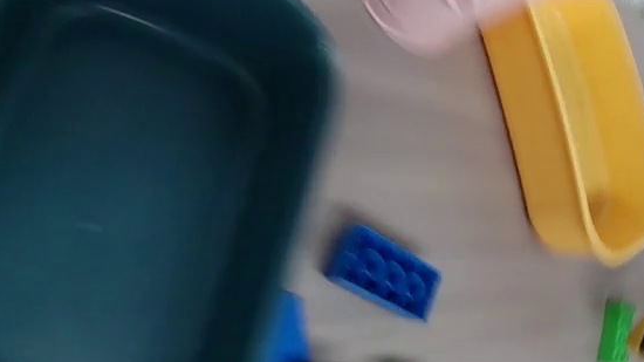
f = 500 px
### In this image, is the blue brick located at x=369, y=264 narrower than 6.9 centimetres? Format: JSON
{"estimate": true}

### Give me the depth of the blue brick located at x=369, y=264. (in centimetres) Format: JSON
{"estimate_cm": 26.8}

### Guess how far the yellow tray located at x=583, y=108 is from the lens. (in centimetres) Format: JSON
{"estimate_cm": 40.8}

